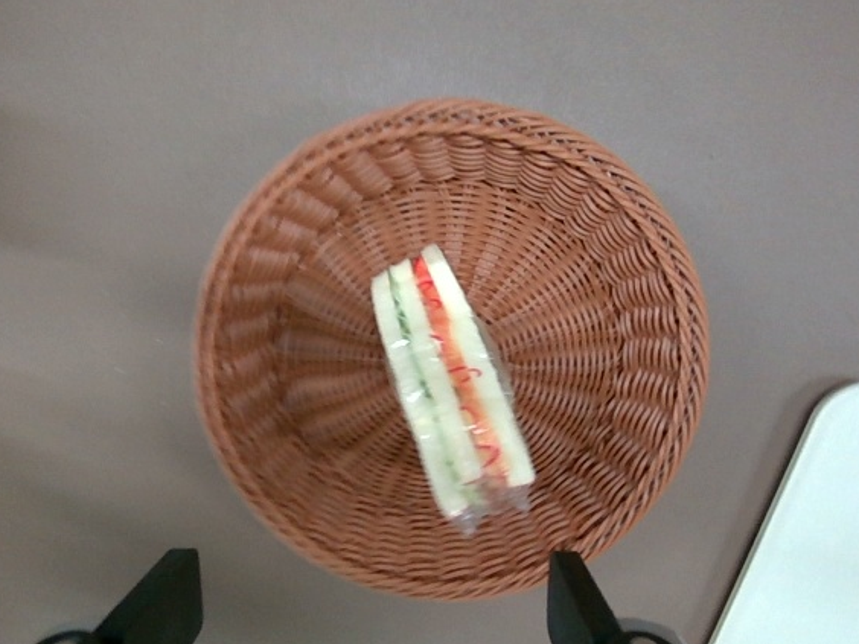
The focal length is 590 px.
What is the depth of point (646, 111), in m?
0.351
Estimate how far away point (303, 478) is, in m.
0.388
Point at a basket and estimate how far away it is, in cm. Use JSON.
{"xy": [573, 264], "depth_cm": 36.0}
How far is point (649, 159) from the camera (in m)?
0.357
